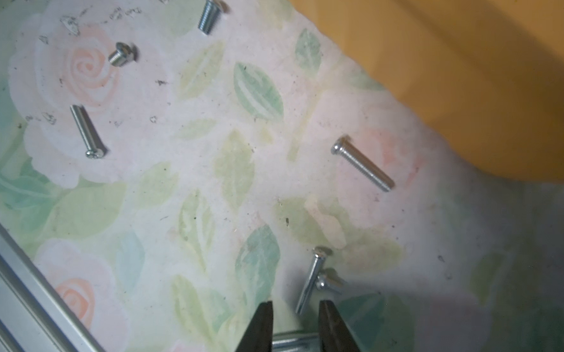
The desktop at (x=213, y=194) lies at a distance from point (x=129, y=137) of about 6.1 cm.
In this image, the depth of the desktop at (x=213, y=194) is roughly 12.0 cm.
Taking depth into account, point (x=199, y=180) and point (x=336, y=71) are 9.1 cm apart.
